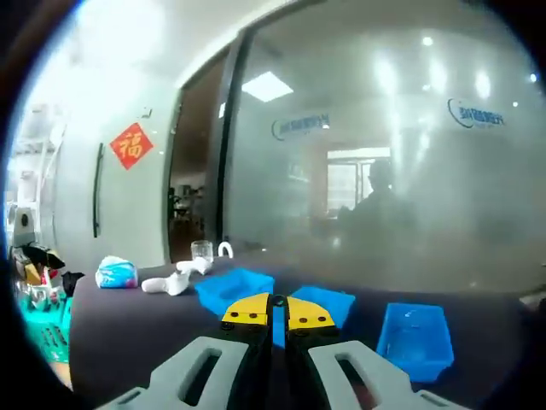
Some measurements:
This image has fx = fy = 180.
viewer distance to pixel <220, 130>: 804 millimetres
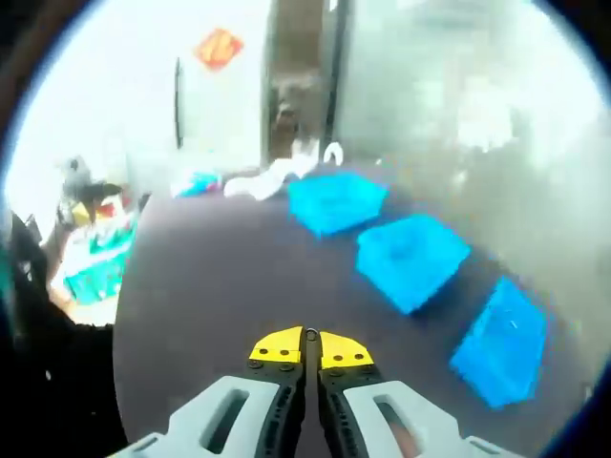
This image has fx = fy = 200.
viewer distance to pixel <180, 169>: 1349 millimetres
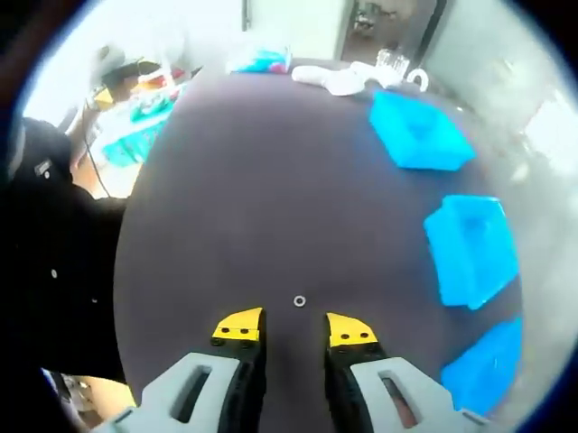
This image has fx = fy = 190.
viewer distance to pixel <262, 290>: 156 millimetres
